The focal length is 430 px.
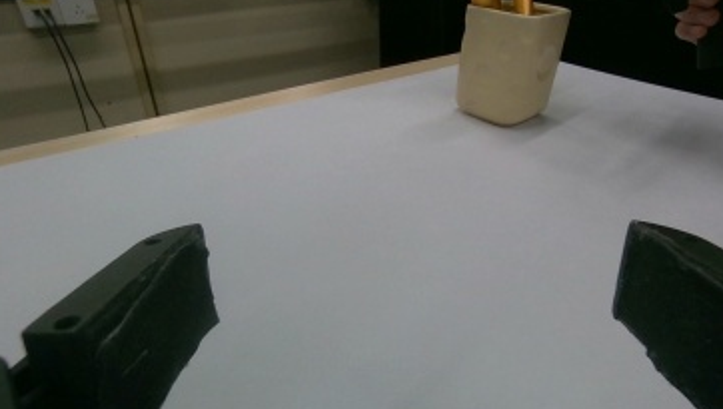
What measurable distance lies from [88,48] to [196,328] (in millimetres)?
1467

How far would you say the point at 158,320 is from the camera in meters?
0.075

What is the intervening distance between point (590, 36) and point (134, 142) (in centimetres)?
95.8

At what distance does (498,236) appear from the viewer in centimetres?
28.9

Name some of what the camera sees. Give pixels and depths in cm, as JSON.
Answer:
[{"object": "cup", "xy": [512, 60], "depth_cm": 40.6}]

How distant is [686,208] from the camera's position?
0.322m

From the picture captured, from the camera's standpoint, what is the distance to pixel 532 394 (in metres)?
0.190

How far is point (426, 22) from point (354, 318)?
126.0cm

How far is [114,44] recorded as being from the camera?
1295 millimetres

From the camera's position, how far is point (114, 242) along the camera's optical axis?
0.908 feet

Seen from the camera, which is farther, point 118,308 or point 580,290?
point 580,290

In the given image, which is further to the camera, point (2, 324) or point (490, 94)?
point (490, 94)

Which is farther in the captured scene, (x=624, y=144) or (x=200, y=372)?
(x=624, y=144)

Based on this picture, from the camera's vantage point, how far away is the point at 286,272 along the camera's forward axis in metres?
0.255

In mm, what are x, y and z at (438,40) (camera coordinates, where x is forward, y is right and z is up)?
(1303, 232, 493)

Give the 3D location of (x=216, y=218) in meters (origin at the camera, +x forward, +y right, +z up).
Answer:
(0.301, -0.100, -0.010)

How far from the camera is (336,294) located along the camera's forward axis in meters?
0.241

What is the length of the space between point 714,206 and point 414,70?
44.8 centimetres
